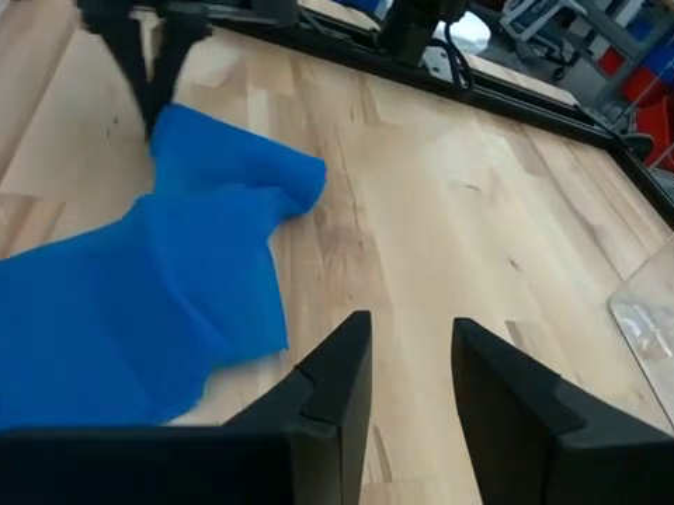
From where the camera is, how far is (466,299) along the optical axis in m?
0.320

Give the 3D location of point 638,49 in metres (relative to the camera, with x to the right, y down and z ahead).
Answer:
(1.926, -1.300, 2.748)

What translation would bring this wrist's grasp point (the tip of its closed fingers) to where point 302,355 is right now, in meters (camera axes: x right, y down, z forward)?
(-0.037, 0.036, 0.136)

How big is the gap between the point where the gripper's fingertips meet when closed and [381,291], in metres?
0.188

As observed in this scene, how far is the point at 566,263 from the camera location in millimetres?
400

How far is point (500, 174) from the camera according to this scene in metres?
0.466

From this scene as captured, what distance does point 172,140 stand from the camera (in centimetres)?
29.0

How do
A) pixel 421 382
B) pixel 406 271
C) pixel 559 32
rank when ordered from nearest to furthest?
pixel 421 382 < pixel 406 271 < pixel 559 32

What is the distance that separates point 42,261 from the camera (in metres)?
0.224

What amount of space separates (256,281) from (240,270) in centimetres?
1.0

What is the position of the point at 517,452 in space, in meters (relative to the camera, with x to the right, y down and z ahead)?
(0.028, 0.031, 0.068)

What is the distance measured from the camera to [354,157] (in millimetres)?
386

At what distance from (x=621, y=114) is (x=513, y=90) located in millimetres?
2847

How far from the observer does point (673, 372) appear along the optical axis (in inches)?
12.95

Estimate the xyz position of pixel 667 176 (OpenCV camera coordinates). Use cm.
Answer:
(209.7, -48.6, 270.9)

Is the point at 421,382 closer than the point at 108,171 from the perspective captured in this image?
Yes

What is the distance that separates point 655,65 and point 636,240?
2.957 meters

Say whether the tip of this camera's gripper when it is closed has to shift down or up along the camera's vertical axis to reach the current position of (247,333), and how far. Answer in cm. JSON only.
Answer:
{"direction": "down", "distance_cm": 2.2}

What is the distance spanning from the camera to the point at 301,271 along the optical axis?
283 millimetres

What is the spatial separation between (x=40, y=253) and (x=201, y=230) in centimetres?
7.4

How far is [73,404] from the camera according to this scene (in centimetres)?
19.2

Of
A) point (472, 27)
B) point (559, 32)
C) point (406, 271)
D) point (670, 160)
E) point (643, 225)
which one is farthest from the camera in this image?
point (559, 32)

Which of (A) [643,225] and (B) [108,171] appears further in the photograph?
(A) [643,225]

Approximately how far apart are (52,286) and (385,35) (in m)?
0.431

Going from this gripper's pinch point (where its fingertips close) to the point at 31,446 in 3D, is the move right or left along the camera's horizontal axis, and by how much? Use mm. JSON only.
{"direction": "left", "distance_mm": 42}

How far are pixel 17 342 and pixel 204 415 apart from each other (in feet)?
0.272

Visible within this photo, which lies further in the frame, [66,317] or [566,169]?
[566,169]
